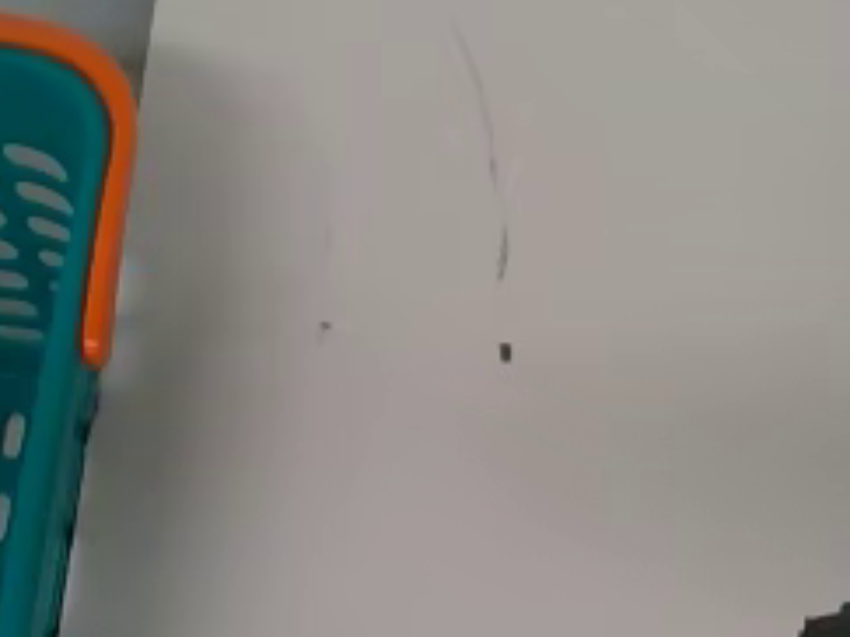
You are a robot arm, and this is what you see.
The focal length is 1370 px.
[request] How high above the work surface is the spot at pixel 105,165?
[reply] 65mm
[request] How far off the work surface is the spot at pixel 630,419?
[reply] 0mm
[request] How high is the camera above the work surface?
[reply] 388mm
